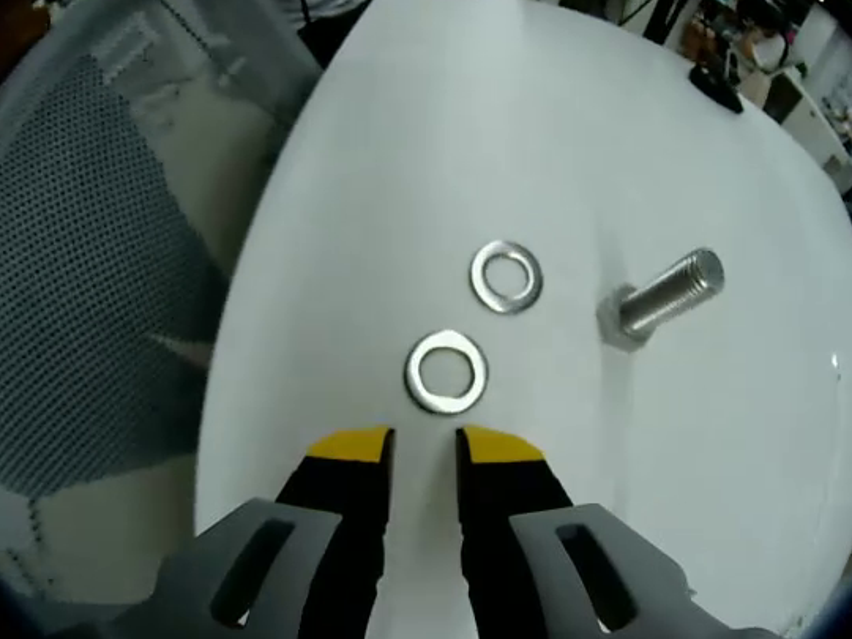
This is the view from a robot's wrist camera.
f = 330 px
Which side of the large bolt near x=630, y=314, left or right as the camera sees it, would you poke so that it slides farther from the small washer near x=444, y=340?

left

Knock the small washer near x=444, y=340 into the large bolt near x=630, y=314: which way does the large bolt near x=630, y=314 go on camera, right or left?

right

